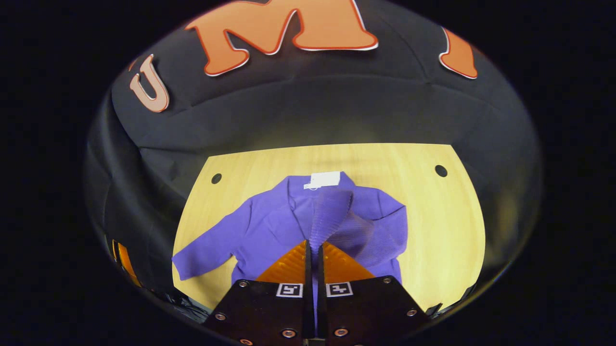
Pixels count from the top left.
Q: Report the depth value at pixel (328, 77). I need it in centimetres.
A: 25.6cm.
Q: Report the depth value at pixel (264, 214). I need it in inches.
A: 15.6in.
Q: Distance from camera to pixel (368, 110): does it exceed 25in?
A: No.
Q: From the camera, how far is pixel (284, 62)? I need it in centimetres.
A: 21.7cm.
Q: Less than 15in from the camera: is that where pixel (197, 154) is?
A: No.
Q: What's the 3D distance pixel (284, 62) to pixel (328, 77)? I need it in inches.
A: 3.9in.
